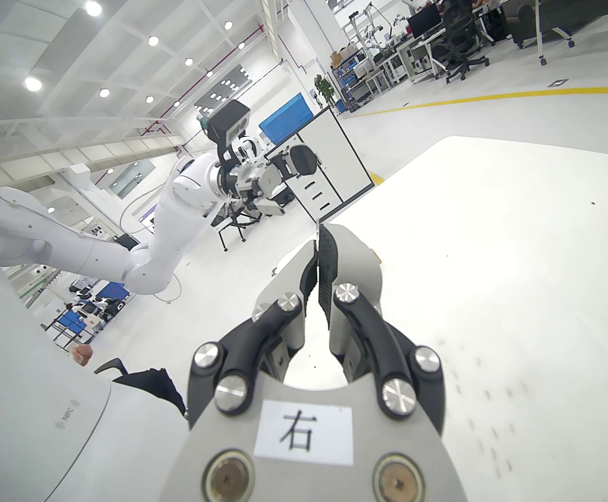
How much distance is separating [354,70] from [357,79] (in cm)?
22.3

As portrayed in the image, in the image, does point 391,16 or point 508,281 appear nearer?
point 508,281

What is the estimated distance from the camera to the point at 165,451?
29.2 cm

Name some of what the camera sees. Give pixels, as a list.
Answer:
- key (316,226)

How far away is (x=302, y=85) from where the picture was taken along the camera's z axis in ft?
20.97

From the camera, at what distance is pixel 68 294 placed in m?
4.45

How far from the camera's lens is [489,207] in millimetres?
346

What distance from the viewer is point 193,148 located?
6315mm

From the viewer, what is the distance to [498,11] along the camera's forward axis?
3261 millimetres

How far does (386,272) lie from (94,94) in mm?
6343

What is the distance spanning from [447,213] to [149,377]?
4.519 feet

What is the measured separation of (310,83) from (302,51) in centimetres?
82.7

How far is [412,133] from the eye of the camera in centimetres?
287.9

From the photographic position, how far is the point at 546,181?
30.6 cm

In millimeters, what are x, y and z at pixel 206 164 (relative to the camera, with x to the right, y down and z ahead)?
(-185, -134, 415)

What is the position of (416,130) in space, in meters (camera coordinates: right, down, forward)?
(1.428, -1.362, 2.869)
